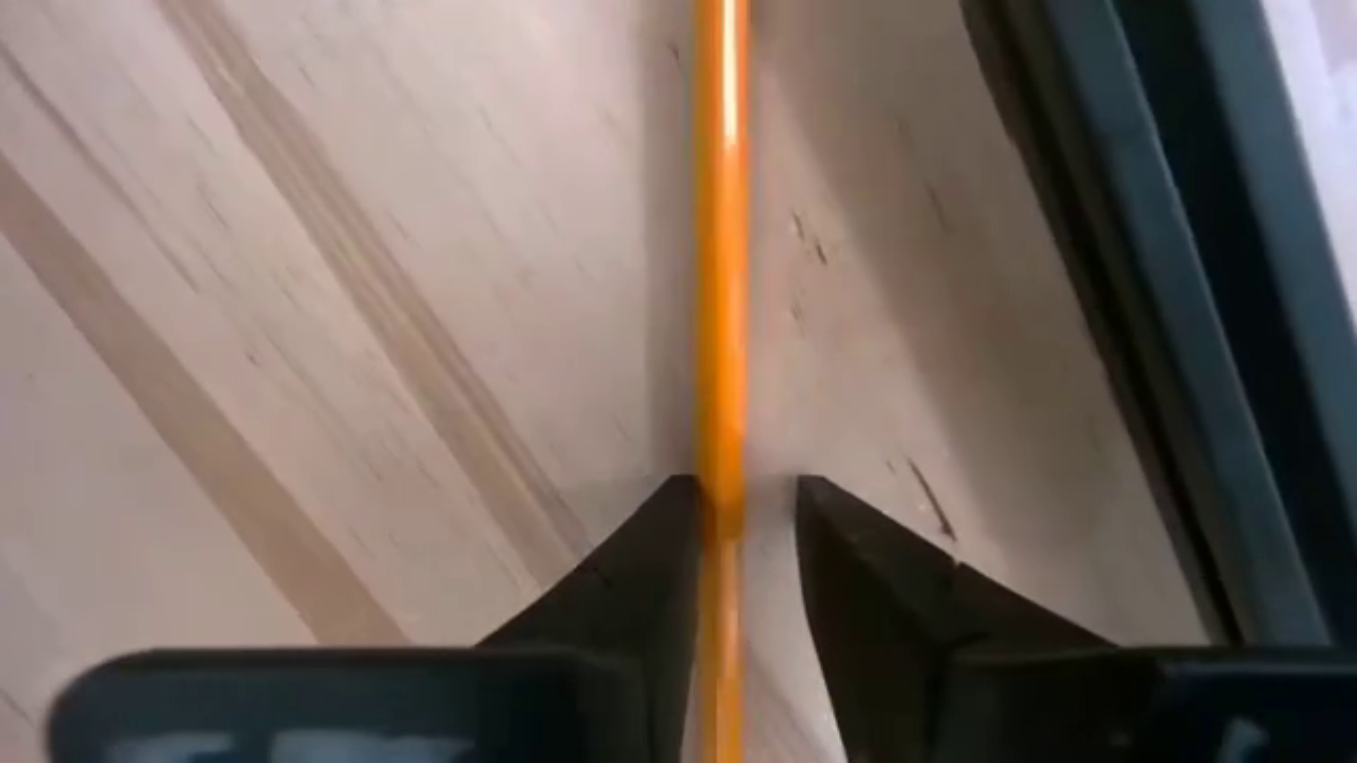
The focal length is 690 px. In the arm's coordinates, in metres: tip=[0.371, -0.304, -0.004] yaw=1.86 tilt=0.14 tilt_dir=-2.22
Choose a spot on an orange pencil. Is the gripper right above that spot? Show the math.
Orange pencil: at (724, 340)
Spot straight below the gripper: (759, 499)
Offset right in the image ~ -0.006 m
Offset up in the image ~ 0.027 m
Image right, in the arm's axes = (cos(yaw), sin(yaw)) = (cos(1.86), sin(1.86)) = (-0.285, 0.958)
Image up, in the arm's axes = (-sin(yaw), cos(yaw)) = (-0.958, -0.285)
Move = offset right * image right + offset up * image up = -0.006 * (-0.285, 0.958) + 0.027 * (-0.958, -0.285) = (-0.024, -0.013) m
Goal = tip + move = (0.371, -0.304) + (-0.024, -0.013) = (0.347, -0.317) m
Distance to move = sqrt((-0.024)**2 + (-0.013)**2) = 0.027 m
Lined up (within 0.02 m)? 0.027 >= 0.02, so no
